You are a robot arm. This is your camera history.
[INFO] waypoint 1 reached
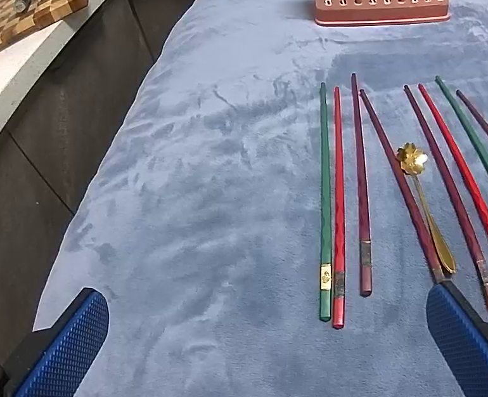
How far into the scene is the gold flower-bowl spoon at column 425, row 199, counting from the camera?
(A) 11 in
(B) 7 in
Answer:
A
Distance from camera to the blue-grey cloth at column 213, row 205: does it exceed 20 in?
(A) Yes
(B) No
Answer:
B
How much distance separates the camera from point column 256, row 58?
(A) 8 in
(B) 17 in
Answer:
B
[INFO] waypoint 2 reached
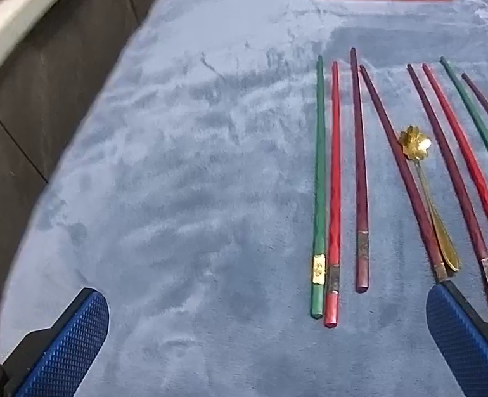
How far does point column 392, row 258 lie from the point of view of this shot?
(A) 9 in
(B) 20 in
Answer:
A
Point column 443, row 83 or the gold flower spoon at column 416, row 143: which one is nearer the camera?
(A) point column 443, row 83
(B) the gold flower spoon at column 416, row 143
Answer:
B
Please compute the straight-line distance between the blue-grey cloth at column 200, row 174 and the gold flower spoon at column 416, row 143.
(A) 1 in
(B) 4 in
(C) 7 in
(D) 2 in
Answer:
C
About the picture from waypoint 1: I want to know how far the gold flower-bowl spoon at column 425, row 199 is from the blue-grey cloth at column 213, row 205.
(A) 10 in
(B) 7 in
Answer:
B
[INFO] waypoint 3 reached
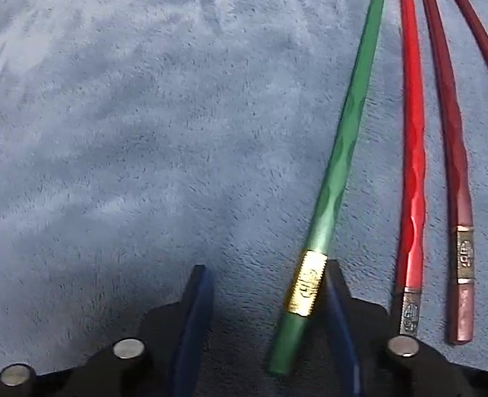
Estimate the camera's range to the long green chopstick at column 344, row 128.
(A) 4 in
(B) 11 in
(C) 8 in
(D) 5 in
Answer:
D
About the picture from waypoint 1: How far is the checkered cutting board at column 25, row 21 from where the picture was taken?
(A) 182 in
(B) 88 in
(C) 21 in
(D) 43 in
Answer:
C
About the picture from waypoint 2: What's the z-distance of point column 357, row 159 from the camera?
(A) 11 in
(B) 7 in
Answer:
A
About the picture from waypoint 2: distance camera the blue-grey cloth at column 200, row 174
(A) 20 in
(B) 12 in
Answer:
B
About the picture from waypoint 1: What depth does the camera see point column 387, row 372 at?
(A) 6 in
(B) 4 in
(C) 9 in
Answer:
C
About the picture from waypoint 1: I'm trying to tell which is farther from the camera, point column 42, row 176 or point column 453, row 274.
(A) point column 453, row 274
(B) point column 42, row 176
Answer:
B
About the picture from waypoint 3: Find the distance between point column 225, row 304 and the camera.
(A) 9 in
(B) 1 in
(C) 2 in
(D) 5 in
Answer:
D
